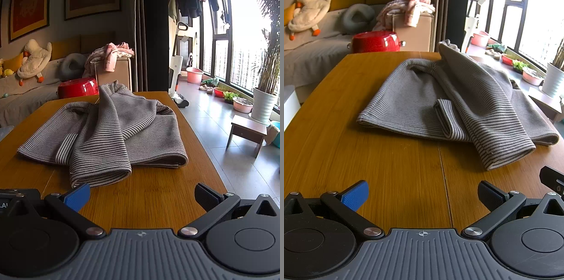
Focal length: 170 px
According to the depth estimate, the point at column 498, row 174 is 20 cm from the camera.
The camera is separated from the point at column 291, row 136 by 23 cm.
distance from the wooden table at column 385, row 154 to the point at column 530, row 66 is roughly 275 cm
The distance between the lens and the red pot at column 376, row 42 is 67 cm.
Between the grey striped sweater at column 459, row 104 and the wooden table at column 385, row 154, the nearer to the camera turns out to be the wooden table.
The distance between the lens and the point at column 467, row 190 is 19 cm.
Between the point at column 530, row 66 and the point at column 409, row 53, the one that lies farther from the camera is the point at column 530, row 66.
